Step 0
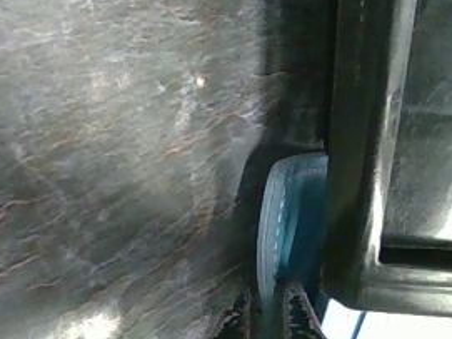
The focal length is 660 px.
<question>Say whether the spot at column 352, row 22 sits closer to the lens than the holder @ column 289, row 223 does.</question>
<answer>yes</answer>
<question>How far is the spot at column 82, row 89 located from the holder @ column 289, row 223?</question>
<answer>I get 6.6 centimetres.</answer>
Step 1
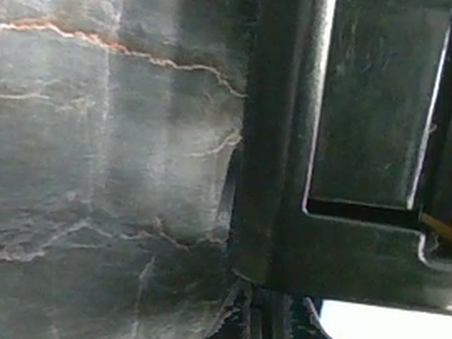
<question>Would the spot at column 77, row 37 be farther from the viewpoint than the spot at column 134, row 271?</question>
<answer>no</answer>
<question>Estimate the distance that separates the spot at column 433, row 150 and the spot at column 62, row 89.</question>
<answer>It's about 5.5 centimetres.</answer>
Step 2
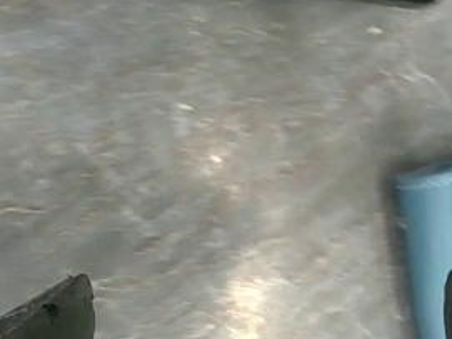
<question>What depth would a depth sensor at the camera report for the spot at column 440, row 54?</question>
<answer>22.9 centimetres, roughly.</answer>
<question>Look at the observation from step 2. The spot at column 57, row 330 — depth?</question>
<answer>Close to 12.5 centimetres.</answer>
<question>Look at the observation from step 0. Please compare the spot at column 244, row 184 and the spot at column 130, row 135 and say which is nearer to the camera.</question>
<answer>Closer: the spot at column 130, row 135</answer>
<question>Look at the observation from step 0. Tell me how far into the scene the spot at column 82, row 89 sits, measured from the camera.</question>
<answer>Close to 9.9 centimetres.</answer>
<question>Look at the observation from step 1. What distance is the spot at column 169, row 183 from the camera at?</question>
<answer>The camera is 12.3 centimetres from the spot at column 169, row 183.</answer>
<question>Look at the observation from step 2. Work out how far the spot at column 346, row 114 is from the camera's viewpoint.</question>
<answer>Somewhere near 22.0 centimetres.</answer>
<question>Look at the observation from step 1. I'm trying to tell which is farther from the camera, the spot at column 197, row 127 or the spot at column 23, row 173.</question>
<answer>The spot at column 197, row 127 is further.</answer>
